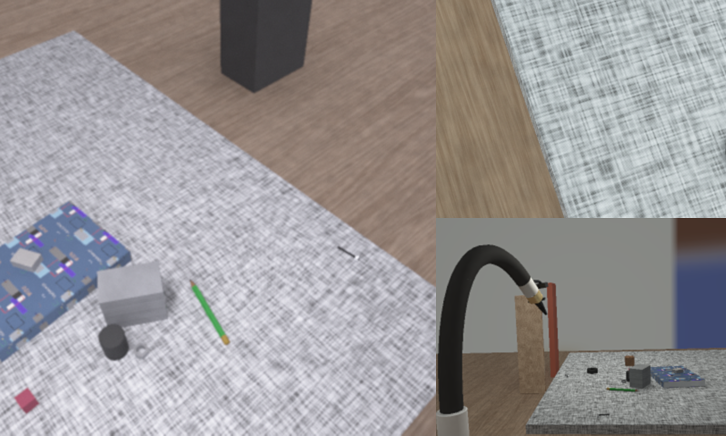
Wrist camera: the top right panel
Input: In this picture, how far from the camera is point (720, 8)? Use m. Leave out the unit.
Output: 0.462
Input: Measure point (590, 119) to point (493, 209), straight line. Use m. Leave out the unit.
Output: 0.664
Input: What's the depth of point (463, 135) in this frame? Use m. Leave out the unit.
Output: 1.048
Input: What distance separates point (590, 119) from the camera? Use m. Leave out the unit.
Output: 0.419
Input: In this picture, how far from the camera is point (661, 155)? Use m. Leave out the unit.
Output: 0.421
Input: Point (584, 179) is it farther from camera than point (493, 209)? (Y/N)
Output: N
Input: What depth does the camera see point (440, 93) at? Use m. Leave out the unit.
Output: 1.062
